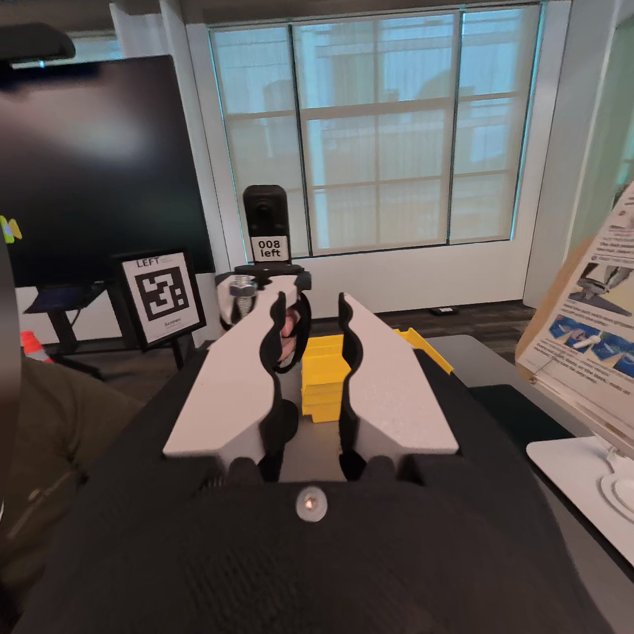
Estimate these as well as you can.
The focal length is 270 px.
- more distant: the point at <363, 155> or the instruction board near <585, 325>: the point at <363, 155>
- distance camera to the point at <622, 312>: 0.3 metres
- which farther the point at <583, 72> or the point at <371, 437>: the point at <583, 72>
- the point at <207, 37> depth from viewpoint: 2.3 metres
- the point at <505, 279> depth (from camera): 3.2 metres
